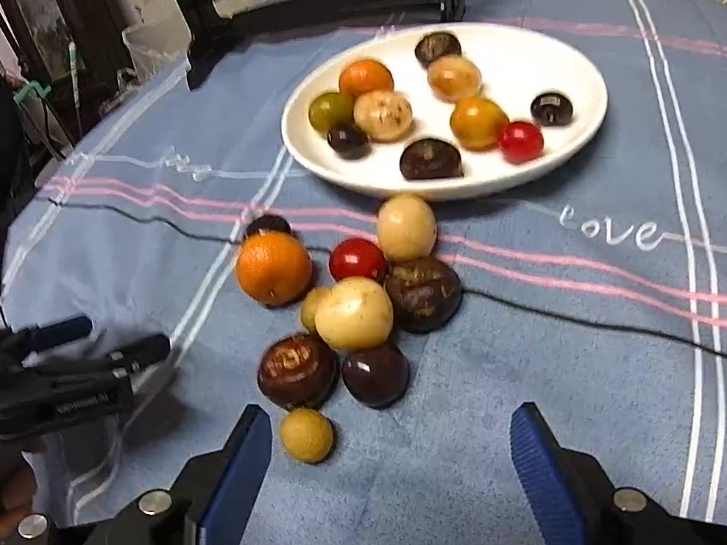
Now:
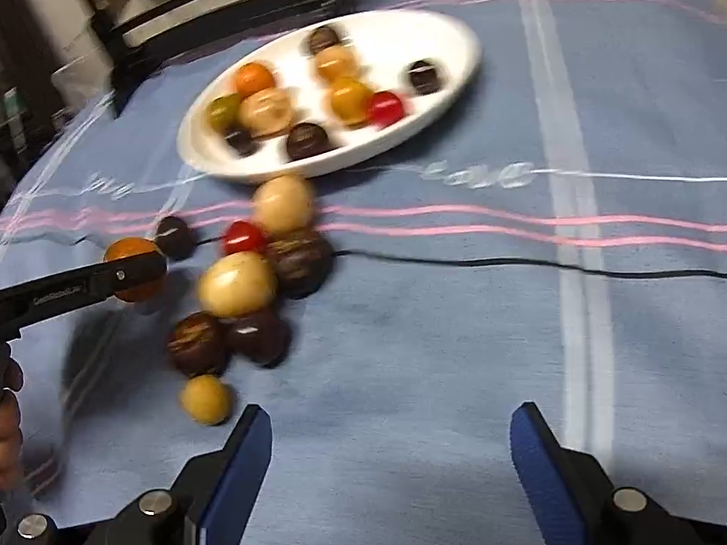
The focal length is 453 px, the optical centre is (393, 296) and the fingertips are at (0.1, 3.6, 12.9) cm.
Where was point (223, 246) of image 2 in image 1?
[329, 261]
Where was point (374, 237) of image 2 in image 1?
[502, 280]
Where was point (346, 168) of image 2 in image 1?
[474, 197]
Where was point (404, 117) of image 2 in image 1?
[542, 154]
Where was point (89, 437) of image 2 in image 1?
[153, 451]
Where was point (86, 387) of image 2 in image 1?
[153, 393]
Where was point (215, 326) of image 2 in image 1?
[323, 354]
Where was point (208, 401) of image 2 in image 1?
[311, 440]
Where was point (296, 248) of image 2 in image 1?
[425, 283]
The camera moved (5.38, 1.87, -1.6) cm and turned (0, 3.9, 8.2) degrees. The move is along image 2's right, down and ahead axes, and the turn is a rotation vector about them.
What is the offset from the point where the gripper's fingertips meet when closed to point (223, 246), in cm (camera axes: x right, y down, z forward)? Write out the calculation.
Same point in image 1: (329, 261)
Lens distortion: too large to triangulate
Estimated depth ≈ 27.1 cm
Right of the camera ≈ -10.8 cm
Down from the camera ≈ -3.2 cm
From the fingertips = (right, down, depth) - fingertips = (-10.8, -3.2, 27.1) - (0.1, 3.6, 12.9) = (-10.9, -6.8, 14.2) cm
If I closed now, would that point be between the fingertips? no
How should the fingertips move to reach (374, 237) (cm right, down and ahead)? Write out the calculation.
Same point in image 1: (502, 280)
Lens distortion: small
Corrected for the turn = (502, 280) rotated by (0, -3.9, -8.2) degrees = (467, 267)
Parallax in x = 467 - 374 = 93 px
Pixels from centre = 467 - 393 = 74 px
Depth = (focal length * move right - pixels from centre * move ahead) / parallax = (453 * 5.38 - 74 * (-1.6)) / 93 = (2437.14 - (-118.4)) / 93 = 2555.54 / 93 = 27.5 cm
Right of the camera = (x - centre x) * depth / focal length = (374 - 393) * 27.5 / 453 = -1.2 cm
Down from the camera = (y - centre y) * depth / focal length = (237 - 296) * 27.5 / 453 = -3.6 cm
From the fingertips = (right, down, depth) - fingertips = (-1.2, -3.6, 27.5) - (0.1, 3.6, 12.9) = (-1.3, -7.2, 14.6) cm
If I closed now, would that point be between the fingertips? no
